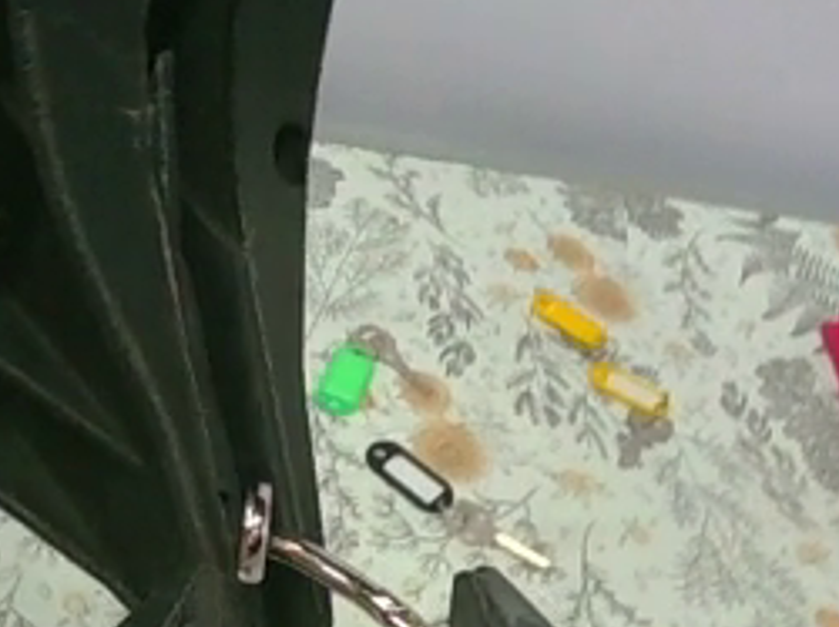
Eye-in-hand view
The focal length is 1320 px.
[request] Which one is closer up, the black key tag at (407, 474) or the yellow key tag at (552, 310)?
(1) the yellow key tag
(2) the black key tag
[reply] 2
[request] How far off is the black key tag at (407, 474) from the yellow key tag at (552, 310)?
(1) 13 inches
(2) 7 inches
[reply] 2
